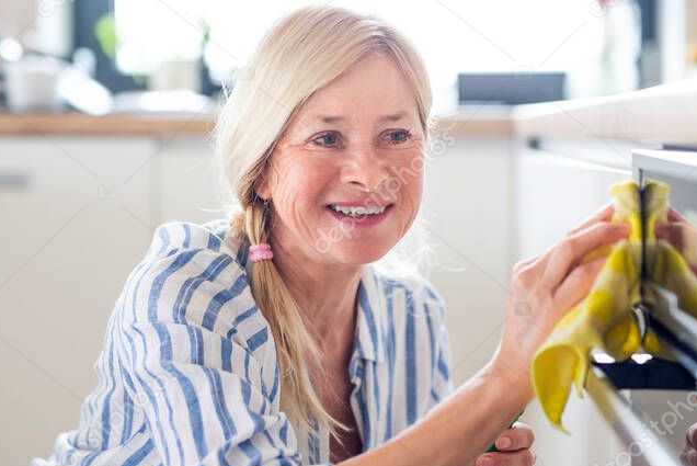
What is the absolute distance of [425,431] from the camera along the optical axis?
0.78 meters

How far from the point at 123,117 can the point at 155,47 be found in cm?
70

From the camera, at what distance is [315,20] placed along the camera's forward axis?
1.08m

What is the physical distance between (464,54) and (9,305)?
1224mm

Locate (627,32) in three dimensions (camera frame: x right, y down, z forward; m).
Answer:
(0.51, -0.36, 1.98)

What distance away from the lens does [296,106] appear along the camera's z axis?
1.07 meters

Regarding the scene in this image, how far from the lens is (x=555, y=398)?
25.6 inches

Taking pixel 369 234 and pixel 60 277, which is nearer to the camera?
pixel 369 234

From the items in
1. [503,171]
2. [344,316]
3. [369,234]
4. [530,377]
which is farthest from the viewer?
[503,171]

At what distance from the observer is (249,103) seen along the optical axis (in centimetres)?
112

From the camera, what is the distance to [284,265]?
3.91ft

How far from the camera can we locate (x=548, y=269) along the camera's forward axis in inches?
27.7

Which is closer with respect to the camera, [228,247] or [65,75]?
[228,247]

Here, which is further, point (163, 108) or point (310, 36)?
point (163, 108)

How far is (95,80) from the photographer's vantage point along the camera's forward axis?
8.57ft

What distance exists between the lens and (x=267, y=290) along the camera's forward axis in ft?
3.68

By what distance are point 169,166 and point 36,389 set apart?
1.56 ft

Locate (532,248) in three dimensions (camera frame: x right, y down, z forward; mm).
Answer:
(276, 23, 1631)

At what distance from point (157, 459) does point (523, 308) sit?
20.0 inches

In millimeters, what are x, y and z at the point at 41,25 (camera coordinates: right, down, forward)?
(-709, -478, 2484)

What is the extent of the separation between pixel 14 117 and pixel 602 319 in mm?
1499

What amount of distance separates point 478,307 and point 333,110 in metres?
0.94

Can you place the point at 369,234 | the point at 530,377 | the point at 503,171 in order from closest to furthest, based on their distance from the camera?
the point at 530,377 < the point at 369,234 < the point at 503,171
